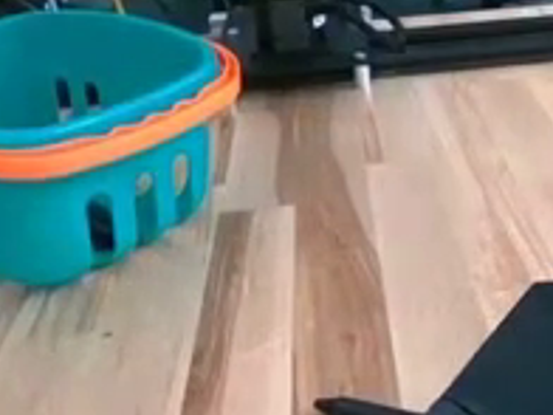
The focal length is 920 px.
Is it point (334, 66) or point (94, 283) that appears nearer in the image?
point (94, 283)

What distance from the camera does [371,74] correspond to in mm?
777

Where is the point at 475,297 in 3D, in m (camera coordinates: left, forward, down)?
(-0.098, 0.443, 0.045)

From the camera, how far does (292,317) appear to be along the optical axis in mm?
452

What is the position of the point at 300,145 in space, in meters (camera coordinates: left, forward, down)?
(-0.020, 0.654, -0.044)

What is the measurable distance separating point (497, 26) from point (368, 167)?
0.326 m

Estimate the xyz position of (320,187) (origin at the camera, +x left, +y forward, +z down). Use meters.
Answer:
(-0.030, 0.585, -0.013)

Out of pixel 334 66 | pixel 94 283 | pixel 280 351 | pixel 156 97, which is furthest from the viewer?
pixel 334 66

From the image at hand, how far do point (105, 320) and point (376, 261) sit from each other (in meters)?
0.136

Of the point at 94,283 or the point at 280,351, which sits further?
the point at 94,283

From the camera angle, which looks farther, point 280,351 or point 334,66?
point 334,66

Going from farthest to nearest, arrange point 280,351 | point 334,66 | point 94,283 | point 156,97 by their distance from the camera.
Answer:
point 334,66, point 94,283, point 156,97, point 280,351

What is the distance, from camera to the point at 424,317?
1.426ft

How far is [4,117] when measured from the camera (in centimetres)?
66.0

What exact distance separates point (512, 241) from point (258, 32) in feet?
1.148

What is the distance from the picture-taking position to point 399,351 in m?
0.414

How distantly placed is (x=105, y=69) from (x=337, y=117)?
171 millimetres

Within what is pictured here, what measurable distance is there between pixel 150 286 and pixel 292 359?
0.107m

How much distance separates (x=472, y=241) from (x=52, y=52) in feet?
1.042

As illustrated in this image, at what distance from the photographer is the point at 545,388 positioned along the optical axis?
0.243 feet

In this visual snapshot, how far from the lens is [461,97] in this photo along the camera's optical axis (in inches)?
27.73

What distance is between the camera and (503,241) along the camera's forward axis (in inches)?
19.27

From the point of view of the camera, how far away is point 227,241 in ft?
1.747
